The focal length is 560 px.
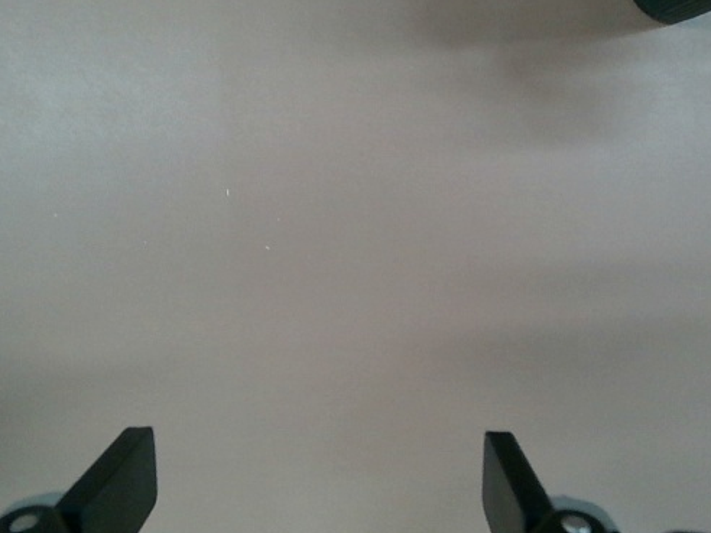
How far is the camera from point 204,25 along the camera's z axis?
52.3 centimetres

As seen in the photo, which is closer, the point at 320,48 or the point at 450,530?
the point at 320,48

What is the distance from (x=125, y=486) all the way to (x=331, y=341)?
0.459 metres

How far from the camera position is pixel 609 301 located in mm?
588

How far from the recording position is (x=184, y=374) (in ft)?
1.949

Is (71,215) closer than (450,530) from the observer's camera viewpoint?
Yes

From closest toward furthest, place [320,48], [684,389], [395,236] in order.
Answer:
[320,48] → [395,236] → [684,389]

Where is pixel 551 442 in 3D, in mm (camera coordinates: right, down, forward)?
(216, 194, 620)

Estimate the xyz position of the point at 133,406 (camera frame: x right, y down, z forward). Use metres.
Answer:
(-0.235, 0.148, 0.600)

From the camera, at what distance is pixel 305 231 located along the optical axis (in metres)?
0.566

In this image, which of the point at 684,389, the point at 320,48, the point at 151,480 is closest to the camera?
the point at 151,480

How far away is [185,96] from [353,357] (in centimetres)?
31.3

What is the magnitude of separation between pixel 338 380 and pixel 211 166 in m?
0.257

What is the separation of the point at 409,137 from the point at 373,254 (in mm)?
123

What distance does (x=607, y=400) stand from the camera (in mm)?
612

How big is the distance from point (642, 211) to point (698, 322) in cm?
14.1

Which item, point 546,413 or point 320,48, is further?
point 546,413

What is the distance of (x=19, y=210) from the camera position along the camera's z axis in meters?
0.554

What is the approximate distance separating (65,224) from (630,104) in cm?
57.8

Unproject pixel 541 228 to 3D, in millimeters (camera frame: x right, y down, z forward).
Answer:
(191, -39, 571)

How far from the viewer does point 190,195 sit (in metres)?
0.556

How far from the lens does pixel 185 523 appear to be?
2.067 feet

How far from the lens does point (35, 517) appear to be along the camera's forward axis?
4.53 inches
